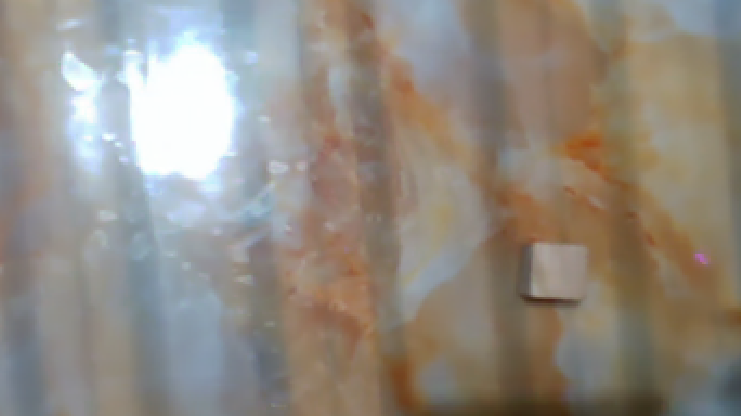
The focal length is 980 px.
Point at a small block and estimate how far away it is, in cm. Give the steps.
Location: (557, 261)
Edge pixels: (523, 271), (586, 271)
Size in pixels = 586 - 523 = 63 px
Physical size ≈ 2.2 cm
Depth = focal length * physical size / size in pixels = 980 * 2.2 / 63 = 34.2 cm
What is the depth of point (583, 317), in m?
0.365
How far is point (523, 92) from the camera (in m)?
0.363
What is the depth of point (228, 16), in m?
0.363
